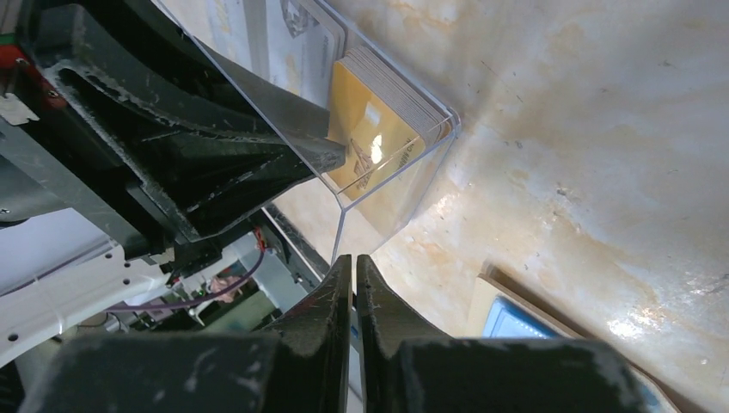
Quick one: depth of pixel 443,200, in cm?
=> ~18.3 cm
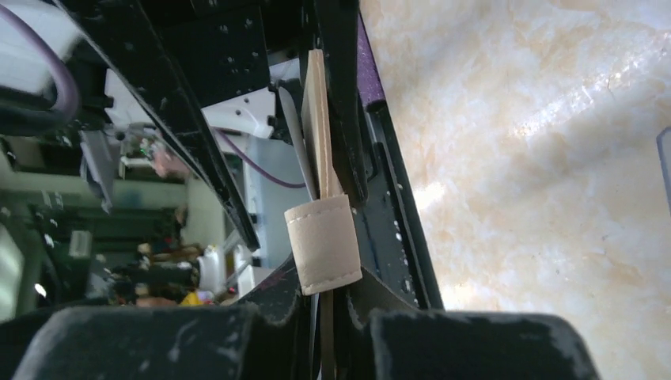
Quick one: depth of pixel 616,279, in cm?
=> ~25.2 cm
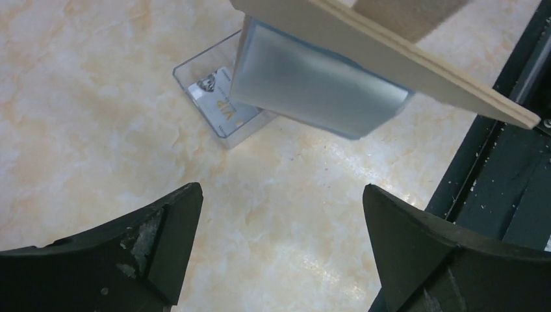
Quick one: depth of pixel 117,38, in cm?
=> ~36.2 cm
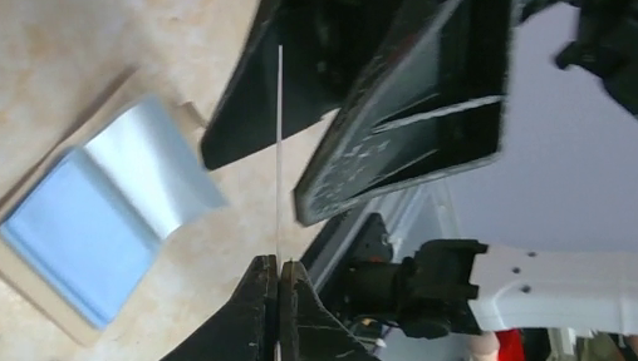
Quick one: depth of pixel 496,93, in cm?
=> ~18.7 cm
